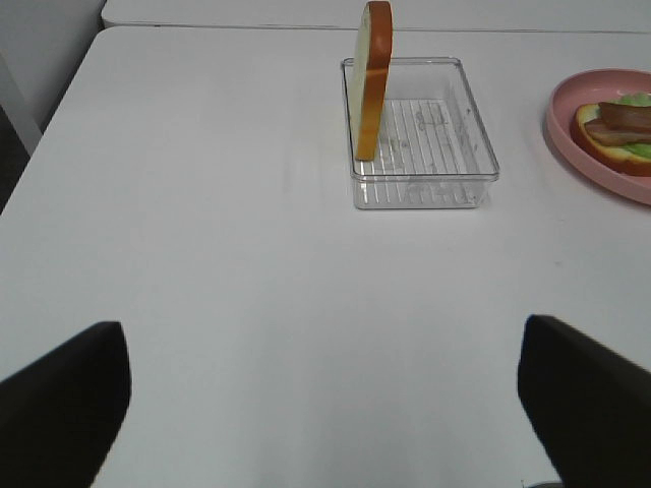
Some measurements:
The surface at (558, 184) vs the surface at (20, 332), which is nearer the lens?
=> the surface at (20, 332)
From the camera's point of view, which is nearer: the surface at (153, 65) or the surface at (298, 420)?
=> the surface at (298, 420)
Which is nearer in depth, the surface at (406, 372) or the surface at (569, 371)?
=> the surface at (569, 371)
How far would I have to move to get from the surface at (569, 371) to the surface at (459, 315) in a straight line (inches)?
=> 12.4 inches
Estimate the true distance between the surface at (558, 184) and the surface at (153, 65). Use inches.
=> 19.4 inches
How far does the camera sit from the surface at (459, 315) (inches)?
=> 16.0 inches
Not the pixel distance, the real one: how far is the surface at (20, 332) from the surface at (406, 372) (inches)?
=> 11.6 inches
